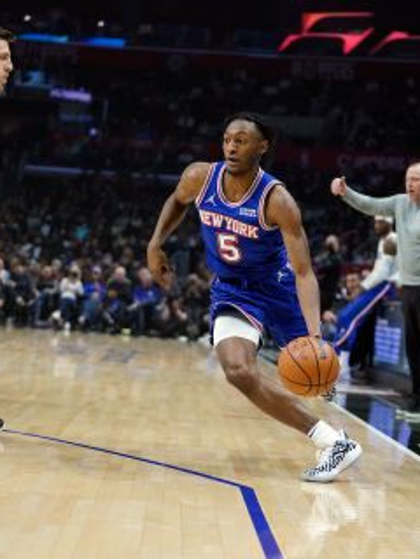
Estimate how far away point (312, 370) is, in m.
4.660
